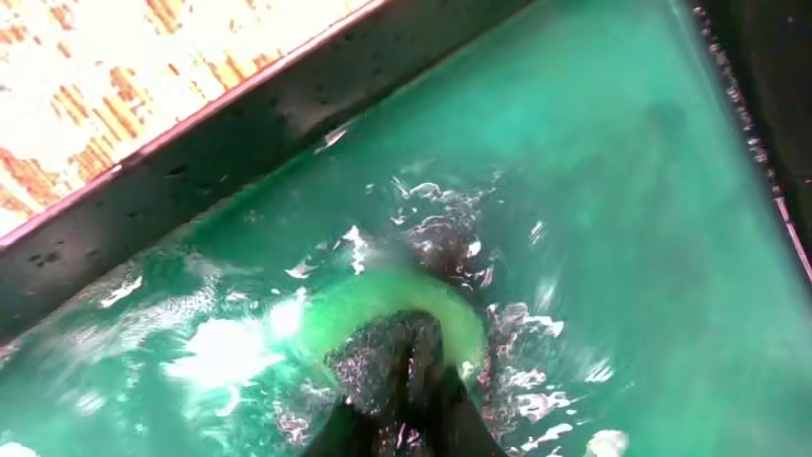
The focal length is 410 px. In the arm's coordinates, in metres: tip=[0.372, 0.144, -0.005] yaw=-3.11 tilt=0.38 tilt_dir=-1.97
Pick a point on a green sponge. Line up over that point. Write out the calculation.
Green sponge: at (379, 302)
Where the gripper would land: (400, 368)
Offset right in the picture: about -0.005 m
Offset up in the picture: about 0.017 m
Picture right, in the arm's axes = (cos(yaw), sin(yaw)) = (cos(-3.11), sin(-3.11)) = (-1.000, -0.032)
Picture up, in the arm's axes = (-sin(yaw), cos(yaw)) = (0.032, -1.000)
Move = offset right * picture right + offset up * picture up = -0.005 * (-1.000, -0.032) + 0.017 * (0.032, -1.000) = (0.006, -0.017) m
Target = tip + move = (0.372, 0.144) + (0.006, -0.017) = (0.378, 0.127) m
Length of the move = sqrt(0.006^2 + (-0.017)^2) = 0.018 m
Lined up before the move (within 0.02 m)? 0.018 < 0.02, so yes
